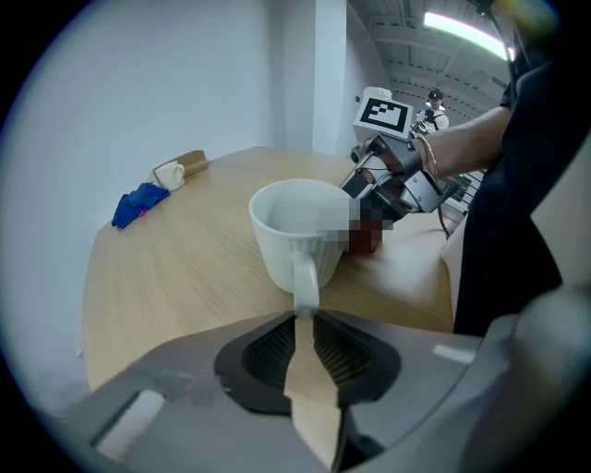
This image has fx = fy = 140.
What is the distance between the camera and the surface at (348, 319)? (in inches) 3.4 in.
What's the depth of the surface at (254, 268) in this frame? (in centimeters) 18.1 cm.
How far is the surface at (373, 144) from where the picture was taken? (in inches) 5.1 in.
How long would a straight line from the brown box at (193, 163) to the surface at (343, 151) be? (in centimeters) 129.9 cm.
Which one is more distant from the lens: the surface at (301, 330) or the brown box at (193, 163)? The brown box at (193, 163).
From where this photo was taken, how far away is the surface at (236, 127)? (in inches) 24.3 in.
